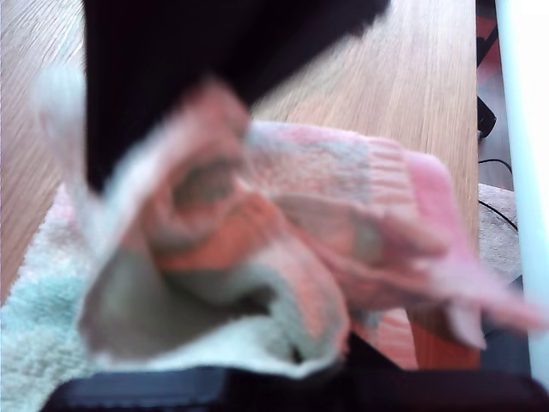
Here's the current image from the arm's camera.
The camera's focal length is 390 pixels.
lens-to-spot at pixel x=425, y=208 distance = 160 millimetres
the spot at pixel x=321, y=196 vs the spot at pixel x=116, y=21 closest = the spot at pixel x=116, y=21
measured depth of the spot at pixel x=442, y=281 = 141 millimetres
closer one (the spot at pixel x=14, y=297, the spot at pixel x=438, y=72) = the spot at pixel x=14, y=297
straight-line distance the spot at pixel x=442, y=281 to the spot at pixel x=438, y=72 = 130 millimetres
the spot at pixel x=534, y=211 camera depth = 191 millimetres
